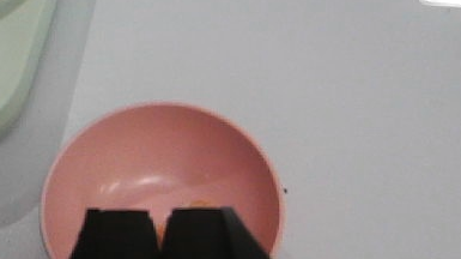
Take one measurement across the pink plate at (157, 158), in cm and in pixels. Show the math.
Real size ~ 13.3 cm
Opposite edges: (43, 191), (275, 172)
Apparent size = sqrt((275 - 43)**2 + (191 - 172)**2) = 233 px
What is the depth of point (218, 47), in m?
0.47
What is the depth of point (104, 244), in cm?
10.3
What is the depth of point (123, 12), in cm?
49.9
